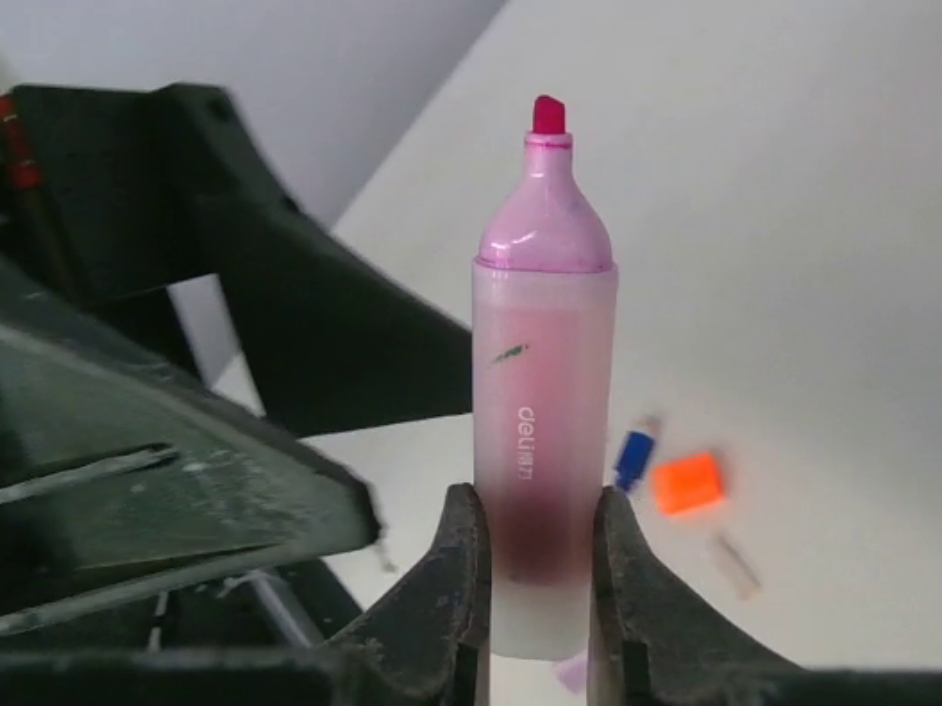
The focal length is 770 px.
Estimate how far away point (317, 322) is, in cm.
21.0
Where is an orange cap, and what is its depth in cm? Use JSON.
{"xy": [687, 478], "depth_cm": 38.5}
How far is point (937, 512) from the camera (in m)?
0.325
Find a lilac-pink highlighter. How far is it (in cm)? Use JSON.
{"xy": [544, 267], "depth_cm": 12.0}
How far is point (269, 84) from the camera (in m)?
0.667
